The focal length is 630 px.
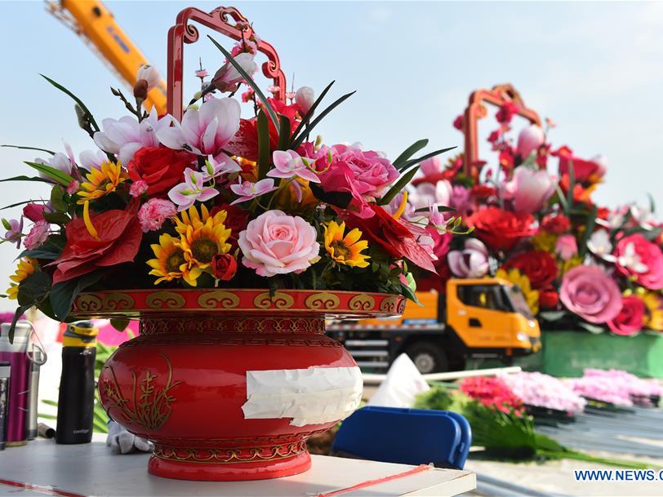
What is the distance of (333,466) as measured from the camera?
108 cm

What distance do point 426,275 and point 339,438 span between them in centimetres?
54

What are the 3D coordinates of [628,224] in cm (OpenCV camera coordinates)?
(323, -26, 689)

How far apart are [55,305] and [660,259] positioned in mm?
7026

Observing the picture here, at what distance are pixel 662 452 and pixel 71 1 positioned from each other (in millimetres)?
8227

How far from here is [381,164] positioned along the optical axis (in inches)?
36.5

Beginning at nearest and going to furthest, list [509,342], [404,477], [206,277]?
[206,277]
[404,477]
[509,342]

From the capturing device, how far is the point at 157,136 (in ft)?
2.93

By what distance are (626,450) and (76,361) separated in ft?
9.97

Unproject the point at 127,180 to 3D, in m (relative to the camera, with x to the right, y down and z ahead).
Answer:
(-0.29, -0.10, 0.91)

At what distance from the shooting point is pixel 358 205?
88 centimetres

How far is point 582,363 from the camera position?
21.2ft

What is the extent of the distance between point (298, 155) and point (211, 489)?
1.56ft

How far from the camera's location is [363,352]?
748 cm

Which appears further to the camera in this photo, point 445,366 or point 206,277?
point 445,366

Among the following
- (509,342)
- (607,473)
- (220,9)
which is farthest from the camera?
(509,342)

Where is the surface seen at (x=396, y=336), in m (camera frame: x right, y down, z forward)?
(0.74, 1.00, 7.20)

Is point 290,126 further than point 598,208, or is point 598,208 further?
point 598,208

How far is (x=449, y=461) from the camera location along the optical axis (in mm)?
1288

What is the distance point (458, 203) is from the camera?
694 centimetres

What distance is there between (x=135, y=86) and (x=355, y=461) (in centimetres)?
74

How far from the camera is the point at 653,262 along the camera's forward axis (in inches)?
263

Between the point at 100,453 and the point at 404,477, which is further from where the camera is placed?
the point at 100,453
